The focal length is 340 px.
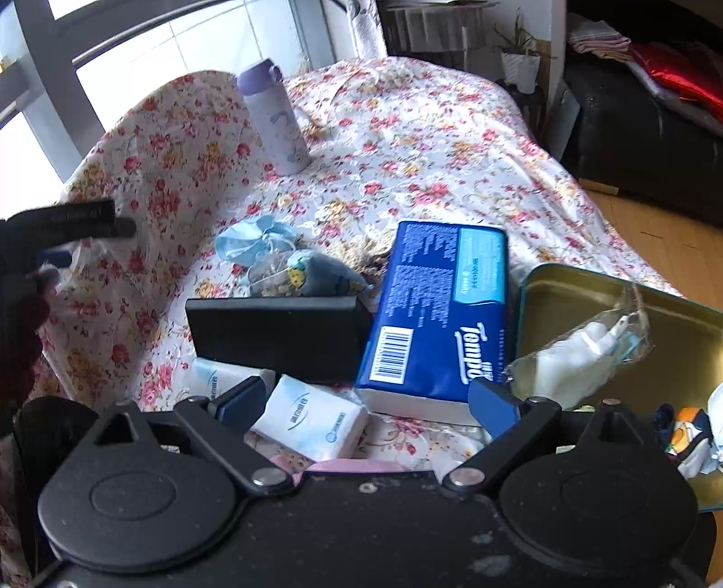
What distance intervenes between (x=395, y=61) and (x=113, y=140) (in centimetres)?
66.7

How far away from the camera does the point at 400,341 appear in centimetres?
21.8

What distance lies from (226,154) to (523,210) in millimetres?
436

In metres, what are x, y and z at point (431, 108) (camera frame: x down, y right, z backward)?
(-0.325, 0.105, -0.507)

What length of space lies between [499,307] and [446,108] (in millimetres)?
423

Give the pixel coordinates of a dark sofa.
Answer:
[642, 136]

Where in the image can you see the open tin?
(678, 335)

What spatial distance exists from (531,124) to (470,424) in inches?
46.52

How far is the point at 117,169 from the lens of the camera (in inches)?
12.36

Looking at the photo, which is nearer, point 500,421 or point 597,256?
point 500,421

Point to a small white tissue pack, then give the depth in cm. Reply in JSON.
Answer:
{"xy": [312, 421], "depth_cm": 22.6}

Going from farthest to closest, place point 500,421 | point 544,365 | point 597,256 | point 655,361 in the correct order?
point 597,256
point 655,361
point 544,365
point 500,421

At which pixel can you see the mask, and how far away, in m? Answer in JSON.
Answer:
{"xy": [253, 240], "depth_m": 0.327}

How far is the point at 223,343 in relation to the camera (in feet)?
0.893

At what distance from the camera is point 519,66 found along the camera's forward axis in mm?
814

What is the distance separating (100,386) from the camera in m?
0.277

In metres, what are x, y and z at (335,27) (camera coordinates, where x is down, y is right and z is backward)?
(-1.093, -0.142, -1.035)

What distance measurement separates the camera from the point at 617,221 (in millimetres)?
819

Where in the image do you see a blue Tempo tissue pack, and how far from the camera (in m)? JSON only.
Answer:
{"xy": [436, 312], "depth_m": 0.226}

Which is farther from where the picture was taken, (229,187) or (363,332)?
(229,187)

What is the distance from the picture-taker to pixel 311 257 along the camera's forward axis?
23.9cm

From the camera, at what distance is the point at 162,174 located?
1.187ft

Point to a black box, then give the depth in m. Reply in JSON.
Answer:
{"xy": [276, 337], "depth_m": 0.260}
